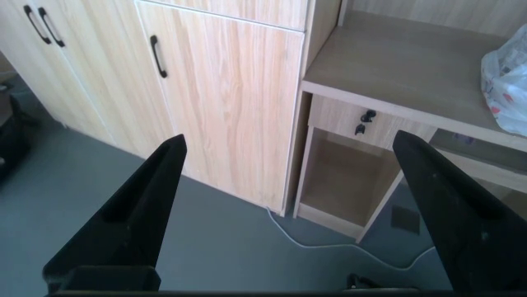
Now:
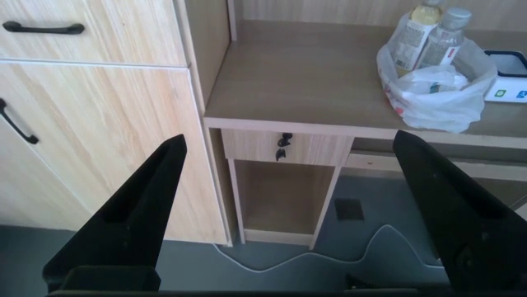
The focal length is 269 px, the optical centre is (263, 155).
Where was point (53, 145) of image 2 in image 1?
[176, 82]
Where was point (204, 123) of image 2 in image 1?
[301, 86]
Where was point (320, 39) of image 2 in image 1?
[424, 37]
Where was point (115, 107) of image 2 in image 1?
[234, 58]
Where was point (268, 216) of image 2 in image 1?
[324, 198]
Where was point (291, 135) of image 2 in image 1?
[374, 114]
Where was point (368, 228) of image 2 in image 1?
[422, 242]
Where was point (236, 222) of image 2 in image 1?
[295, 194]
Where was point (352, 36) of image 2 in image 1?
[458, 40]
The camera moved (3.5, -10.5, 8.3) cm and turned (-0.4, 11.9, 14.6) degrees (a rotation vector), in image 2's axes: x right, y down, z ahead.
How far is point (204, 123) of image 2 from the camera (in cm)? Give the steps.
In image 1: (301, 86)
Lens distortion: small
Without the rotation = (301, 86) rotated by (0.4, -11.9, -14.6) degrees = (227, 84)
Shift in y = 84 - 123 = -39 px
Pixels from centre = 84 - 155 = -71 px
Depth = (focal length * move down - pixels from centre * move ahead) / shift = (269 * (-10.5) - (-71) * 8.3) / (-39) = (-2824.5 - (-589.3)) / (-39) = -2235.2 / (-39) = 57.3 cm
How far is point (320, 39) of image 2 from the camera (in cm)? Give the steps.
In image 1: (424, 37)
Lens distortion: small
Without the rotation = (424, 37) rotated by (0.4, -11.9, -14.6) degrees = (325, 17)
Shift in y = 17 - 39 = -22 px
Pixels from centre = 17 - 155 = -138 px
Depth = (focal length * move down - pixels from centre * move ahead) / shift = (269 * (-10.5) - (-138) * 8.3) / (-22) = (-2824.5 - (-1145.4)) / (-22) = -1679.1 / (-22) = 76.3 cm
